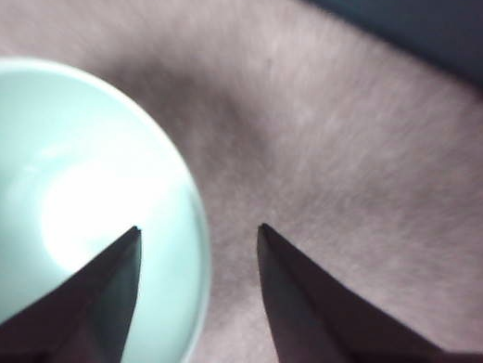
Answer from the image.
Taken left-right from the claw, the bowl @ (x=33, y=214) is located 3 in left.
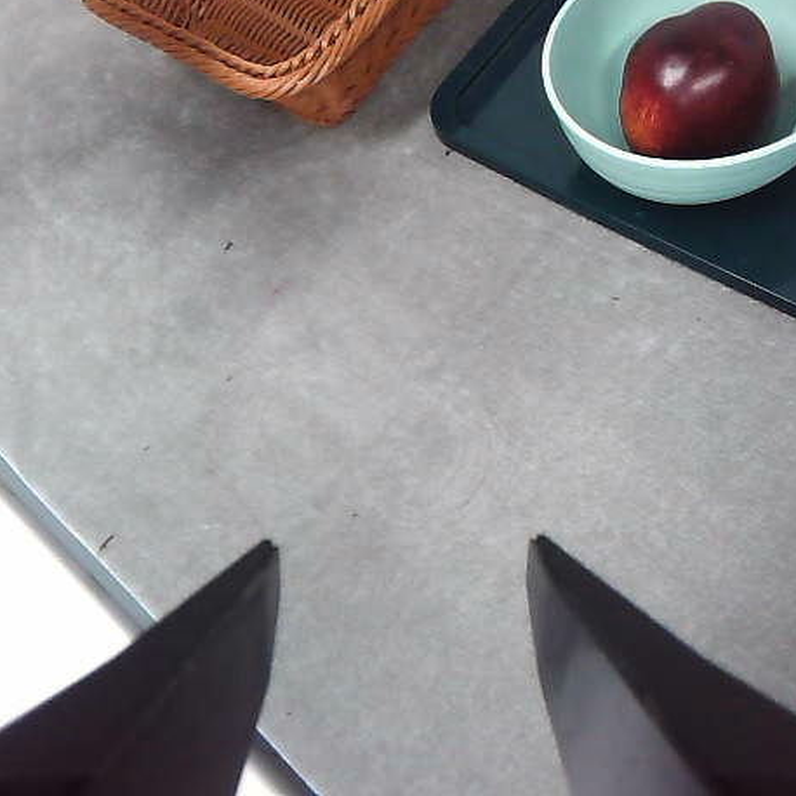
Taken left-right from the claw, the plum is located 4 in right.
